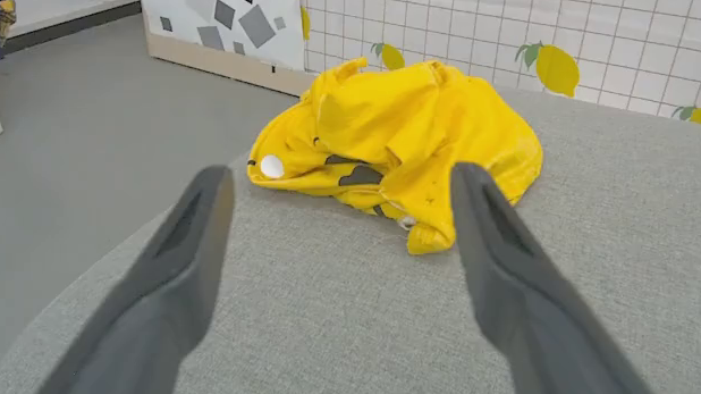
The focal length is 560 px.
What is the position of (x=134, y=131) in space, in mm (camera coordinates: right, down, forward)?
(-488, -149, 1216)

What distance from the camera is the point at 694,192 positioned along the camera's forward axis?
39.5cm

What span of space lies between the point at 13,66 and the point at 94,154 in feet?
2.121

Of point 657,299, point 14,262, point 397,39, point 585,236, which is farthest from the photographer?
point 397,39

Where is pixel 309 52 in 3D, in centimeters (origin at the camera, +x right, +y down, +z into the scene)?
(-9.9, -33.8, 127.0)

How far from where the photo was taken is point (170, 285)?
83 millimetres

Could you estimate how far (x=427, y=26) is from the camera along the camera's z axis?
3.612ft

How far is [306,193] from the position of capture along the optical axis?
0.392m

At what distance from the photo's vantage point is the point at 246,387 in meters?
0.277

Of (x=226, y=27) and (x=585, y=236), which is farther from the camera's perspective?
(x=226, y=27)

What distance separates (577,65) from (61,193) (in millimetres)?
982

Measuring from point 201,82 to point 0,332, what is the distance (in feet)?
2.789

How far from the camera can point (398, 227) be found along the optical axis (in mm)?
363

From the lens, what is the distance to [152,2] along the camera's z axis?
142.3cm

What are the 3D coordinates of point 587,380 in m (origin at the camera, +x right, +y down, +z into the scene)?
(0.027, 0.021, 0.066)

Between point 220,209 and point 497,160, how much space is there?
0.290 metres

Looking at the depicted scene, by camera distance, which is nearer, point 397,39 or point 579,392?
point 579,392

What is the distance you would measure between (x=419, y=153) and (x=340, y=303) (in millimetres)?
99

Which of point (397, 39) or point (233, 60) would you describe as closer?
point (397, 39)

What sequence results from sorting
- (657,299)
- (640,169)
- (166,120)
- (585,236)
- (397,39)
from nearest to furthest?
(657,299), (585,236), (640,169), (397,39), (166,120)

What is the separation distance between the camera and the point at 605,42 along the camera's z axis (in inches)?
37.78

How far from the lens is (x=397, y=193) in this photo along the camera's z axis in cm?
34.1

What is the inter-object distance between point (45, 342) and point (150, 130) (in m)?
0.981
